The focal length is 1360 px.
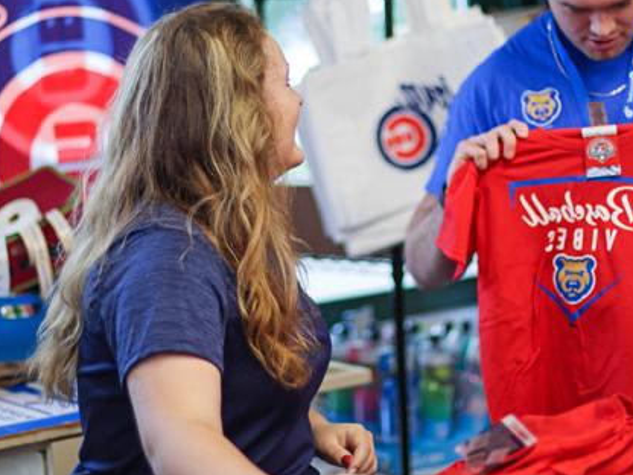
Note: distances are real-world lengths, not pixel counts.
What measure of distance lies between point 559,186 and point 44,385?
3.34 feet

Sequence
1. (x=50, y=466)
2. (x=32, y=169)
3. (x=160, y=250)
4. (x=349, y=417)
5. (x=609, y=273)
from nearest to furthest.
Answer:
(x=160, y=250) < (x=609, y=273) < (x=50, y=466) < (x=32, y=169) < (x=349, y=417)

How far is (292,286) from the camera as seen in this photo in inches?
73.5

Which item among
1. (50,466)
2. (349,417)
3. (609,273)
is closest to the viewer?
(609,273)

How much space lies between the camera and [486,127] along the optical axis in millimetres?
2716

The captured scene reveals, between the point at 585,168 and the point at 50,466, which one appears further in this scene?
the point at 50,466

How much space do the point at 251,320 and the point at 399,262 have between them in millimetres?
2394

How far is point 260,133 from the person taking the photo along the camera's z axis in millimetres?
1845

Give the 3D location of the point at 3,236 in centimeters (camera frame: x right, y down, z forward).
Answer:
(-80, 0, 349)

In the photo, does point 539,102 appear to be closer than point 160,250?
No

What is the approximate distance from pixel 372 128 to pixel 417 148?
0.16 metres

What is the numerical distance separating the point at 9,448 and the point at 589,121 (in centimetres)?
143

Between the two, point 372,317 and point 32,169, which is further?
point 372,317

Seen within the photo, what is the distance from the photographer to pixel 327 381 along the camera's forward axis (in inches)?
136

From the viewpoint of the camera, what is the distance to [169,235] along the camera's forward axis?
5.65 feet

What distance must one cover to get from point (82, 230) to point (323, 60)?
85.5 inches

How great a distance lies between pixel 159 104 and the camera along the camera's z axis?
1830 mm

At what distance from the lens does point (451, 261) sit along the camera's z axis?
8.51 ft

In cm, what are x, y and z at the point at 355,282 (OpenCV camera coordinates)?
(15, 17, 512)

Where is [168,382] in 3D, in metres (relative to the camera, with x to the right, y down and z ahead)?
(-0.17, 0.17, 1.56)

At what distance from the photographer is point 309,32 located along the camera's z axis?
4030 millimetres

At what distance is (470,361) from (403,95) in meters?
1.46

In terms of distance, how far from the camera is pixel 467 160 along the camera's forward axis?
2.51 metres
